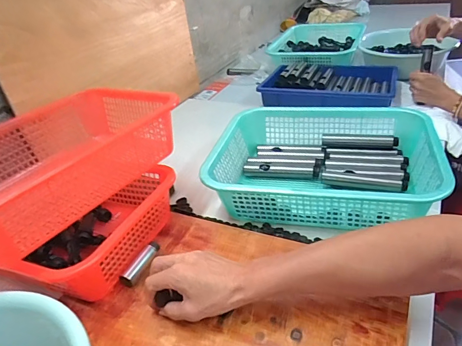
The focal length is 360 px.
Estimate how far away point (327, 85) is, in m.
1.014
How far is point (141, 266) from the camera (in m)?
0.527
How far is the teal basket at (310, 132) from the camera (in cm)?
66.1
